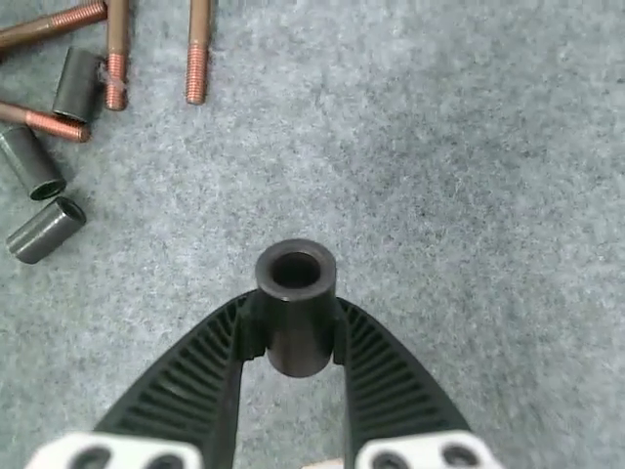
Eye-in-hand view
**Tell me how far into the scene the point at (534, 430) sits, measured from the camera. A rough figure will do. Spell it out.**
Twenty-one centimetres

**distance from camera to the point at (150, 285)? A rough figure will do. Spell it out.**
Twenty-three centimetres

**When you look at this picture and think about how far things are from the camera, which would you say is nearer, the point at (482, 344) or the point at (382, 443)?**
The point at (382, 443)

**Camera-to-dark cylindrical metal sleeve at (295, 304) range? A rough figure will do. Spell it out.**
Ten centimetres

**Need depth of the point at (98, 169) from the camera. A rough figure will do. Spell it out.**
Twenty-three centimetres

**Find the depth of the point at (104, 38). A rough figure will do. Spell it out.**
Twenty-four centimetres

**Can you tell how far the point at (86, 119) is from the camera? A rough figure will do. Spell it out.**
Twenty-two centimetres

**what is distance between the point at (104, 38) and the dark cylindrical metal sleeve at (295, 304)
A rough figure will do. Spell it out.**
Twenty-one centimetres

